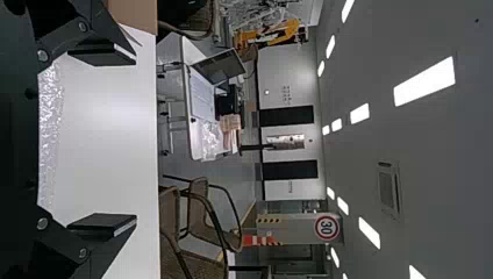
> is the round sign seen at x=327, y=229 thinner than 2 feet across
Reply YES or NO.
YES
> Tell me the distance between the camera and the round sign seen at x=327, y=229. Give it in feet.
Approximately 15.1 feet.
